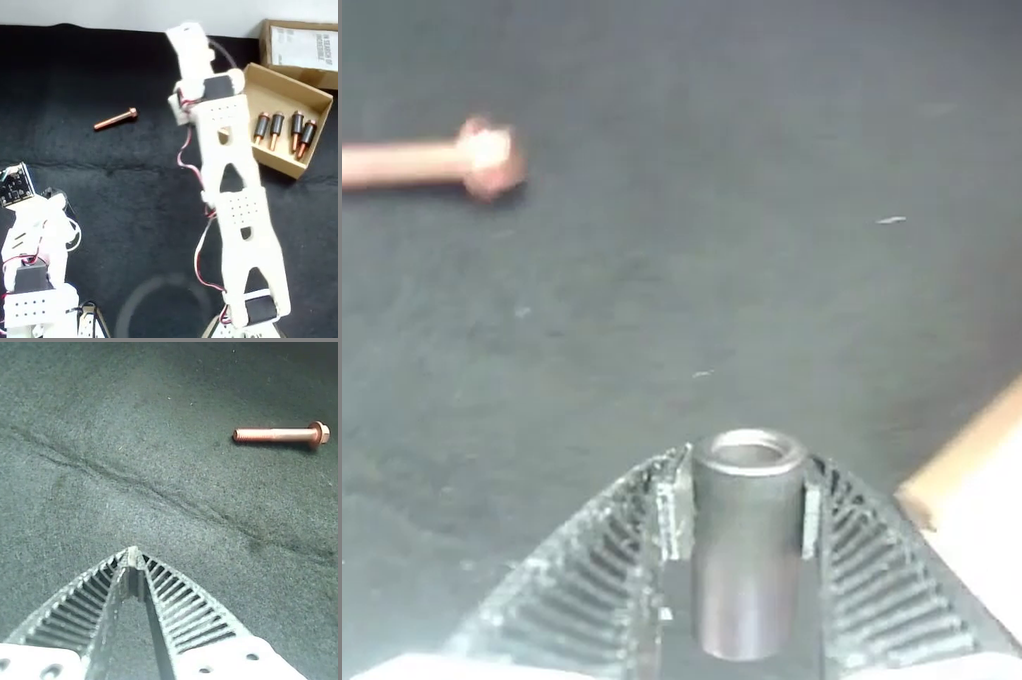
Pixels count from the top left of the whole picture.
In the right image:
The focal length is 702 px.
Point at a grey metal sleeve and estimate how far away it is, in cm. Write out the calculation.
Position in the image: (743, 558)
Endpoints: (754, 660), (758, 430)
Apparent size = √((758 - 754)² + (660 - 430)²) = 230 px
Physical size ≈ 4.2 cm
Depth = focal length · physical size / apparent size = 702 · 4.2 / 230 = 12.8 cm
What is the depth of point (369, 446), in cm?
21.0
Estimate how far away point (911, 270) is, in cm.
21.4
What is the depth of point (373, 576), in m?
0.211
